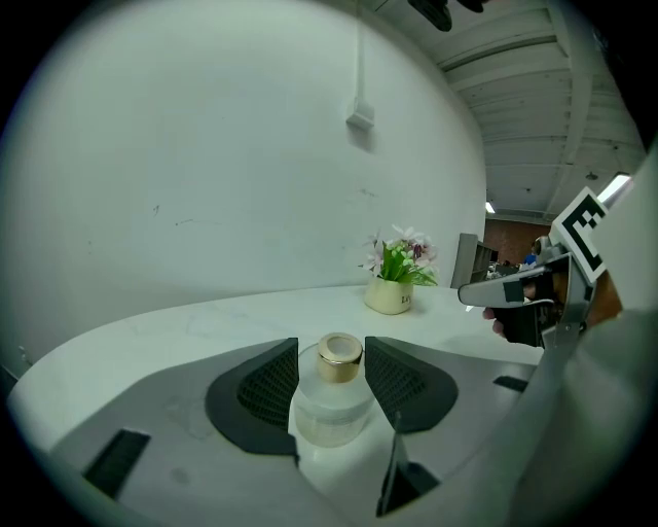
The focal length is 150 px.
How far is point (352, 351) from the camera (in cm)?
8.7
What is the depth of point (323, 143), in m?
0.37
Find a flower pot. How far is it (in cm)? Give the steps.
Pixel: (387, 296)
Edges: (366, 292), (411, 301)
Apparent span = sqrt((411 - 366)^2 + (301 - 292)^2) = 46 px
Actual span: about 10.6 cm
Depth = focal length * actual span / apparent span = 150 * 10.6 / 46 = 34.6 cm
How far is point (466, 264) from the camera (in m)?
0.88
